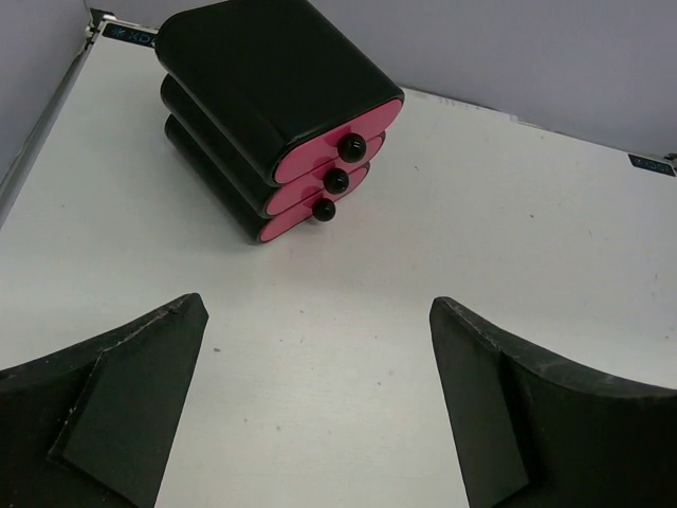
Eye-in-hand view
Please report the distance between the lens and the point at 47,51. A rough figure will do.
=> The camera is 0.56 m from the point at 47,51.
Looking at this photo, is the point at 224,163 or the point at 151,119 farther from where the picture was taken?
=> The farther one is the point at 151,119.
Estimate the distance between the camera and the point at 469,118. A rough figure will do.
=> Depth: 0.75 m.
For my depth test, please say which of the point at 513,200 and the point at 350,120 is the farther object.
=> The point at 513,200.
Range to the point at 32,467? A rough figure will do.
=> The camera is 0.07 m from the point at 32,467.
Please compute the straight-line distance between the point at 151,119 and the point at 513,200. A rough figure will do.
=> The distance is about 0.57 m.
